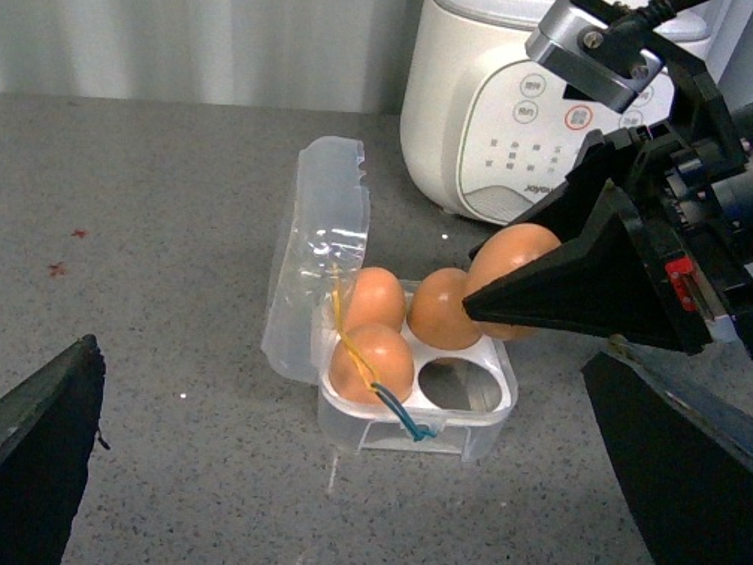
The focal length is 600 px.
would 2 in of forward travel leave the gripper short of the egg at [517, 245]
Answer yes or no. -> Yes
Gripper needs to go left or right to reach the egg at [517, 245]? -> right
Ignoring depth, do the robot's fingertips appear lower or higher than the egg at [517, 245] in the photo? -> Lower
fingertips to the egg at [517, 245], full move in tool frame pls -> Right 3.6 in, then down 2.6 in, then forward 5.7 in
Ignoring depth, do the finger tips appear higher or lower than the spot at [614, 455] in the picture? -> Higher
